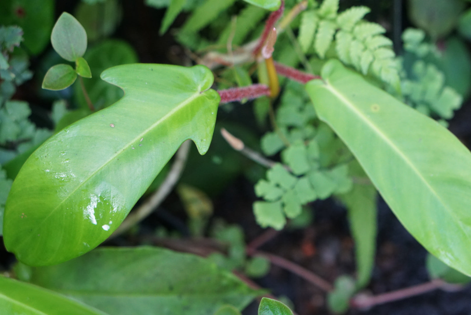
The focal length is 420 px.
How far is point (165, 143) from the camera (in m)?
0.197
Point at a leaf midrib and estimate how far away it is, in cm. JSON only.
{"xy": [111, 159], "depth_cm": 19.0}
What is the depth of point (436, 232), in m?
0.198
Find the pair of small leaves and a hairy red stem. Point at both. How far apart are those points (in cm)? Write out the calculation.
Pair of small leaves: pixel (69, 52), depth ~ 21.5 cm
Hairy red stem: pixel (243, 93), depth ~ 22.9 cm
Gap across the image ~ 9.2 cm
Depth gap = 22.9 - 21.5 = 1.4 cm
Straight-line distance = sqrt(gap across the image**2 + depth gap**2) = sqrt(9.2**2 + 1.4**2) = 9.3 cm
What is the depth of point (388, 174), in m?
0.207
